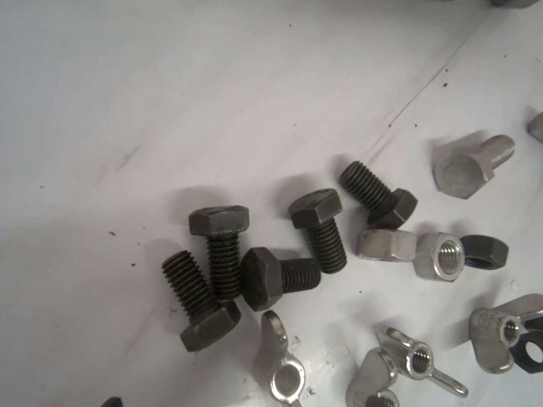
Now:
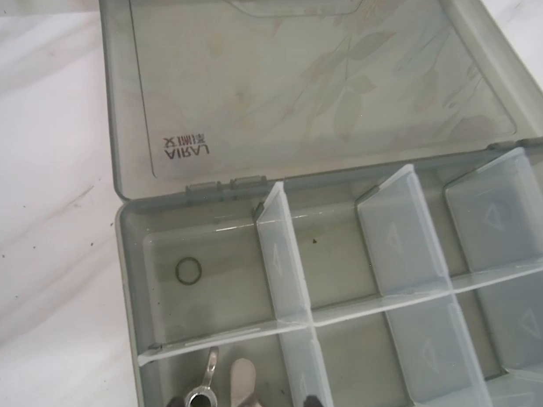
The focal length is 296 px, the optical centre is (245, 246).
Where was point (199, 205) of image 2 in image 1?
out of view
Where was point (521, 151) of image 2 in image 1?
out of view
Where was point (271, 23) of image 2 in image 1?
out of view
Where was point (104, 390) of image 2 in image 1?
out of view
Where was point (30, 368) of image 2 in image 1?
out of view
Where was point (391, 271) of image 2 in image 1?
out of view
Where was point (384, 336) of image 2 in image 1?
out of view
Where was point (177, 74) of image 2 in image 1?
out of view
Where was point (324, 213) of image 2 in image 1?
out of view
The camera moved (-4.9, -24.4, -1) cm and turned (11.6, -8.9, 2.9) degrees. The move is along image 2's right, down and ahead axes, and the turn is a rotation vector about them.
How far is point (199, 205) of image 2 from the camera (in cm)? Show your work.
In image 1: out of view, so can't triangulate
Depth by eye ≈ 15.1 cm
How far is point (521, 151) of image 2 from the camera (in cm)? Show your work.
In image 1: out of view, so can't triangulate
Depth by eye ≈ 16.6 cm
